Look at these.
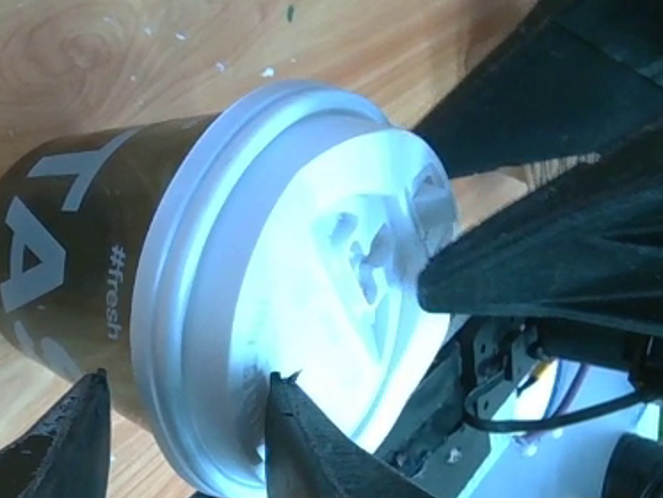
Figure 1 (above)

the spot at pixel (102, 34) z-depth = 22.6 cm
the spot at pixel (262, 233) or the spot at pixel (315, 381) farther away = The spot at pixel (315, 381)
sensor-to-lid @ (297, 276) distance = 14.3 cm
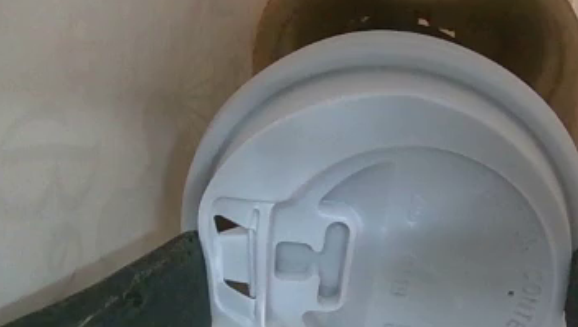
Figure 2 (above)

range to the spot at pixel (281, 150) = 13.2 cm
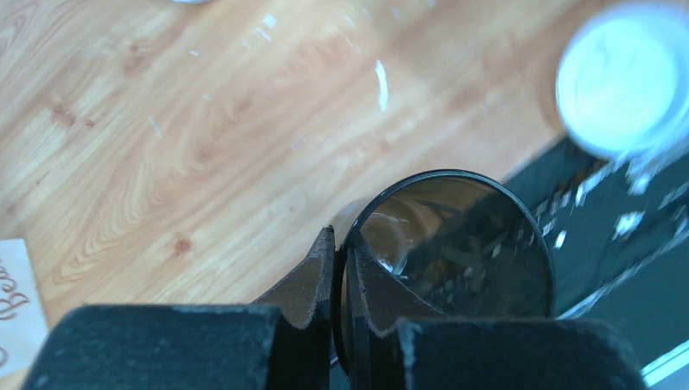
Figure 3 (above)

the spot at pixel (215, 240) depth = 30.5 cm
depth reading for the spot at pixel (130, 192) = 32.1 cm
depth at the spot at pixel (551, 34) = 26.0 cm
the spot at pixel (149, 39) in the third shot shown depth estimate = 32.0 cm
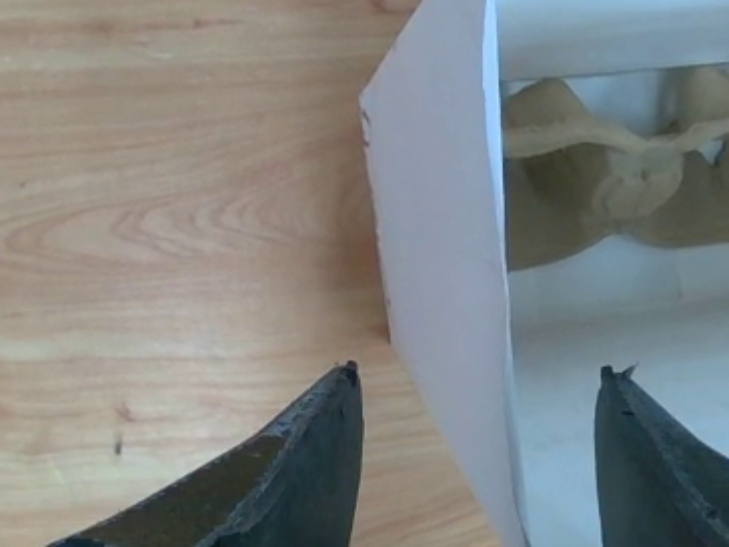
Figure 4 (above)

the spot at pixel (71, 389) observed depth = 38.7 cm
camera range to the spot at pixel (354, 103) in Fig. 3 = 28.6 cm
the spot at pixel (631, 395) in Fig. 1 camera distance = 47.7 cm
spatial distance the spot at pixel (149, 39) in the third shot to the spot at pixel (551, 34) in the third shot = 32.3 cm
